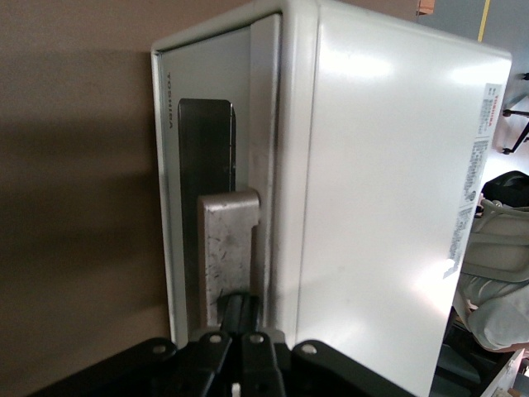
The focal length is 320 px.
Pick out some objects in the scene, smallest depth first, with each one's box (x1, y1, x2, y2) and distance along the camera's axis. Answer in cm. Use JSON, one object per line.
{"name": "white microwave oven", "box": [152, 0, 511, 396], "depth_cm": 15.0}
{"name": "gray chair", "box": [461, 199, 529, 283], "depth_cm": 123.4}

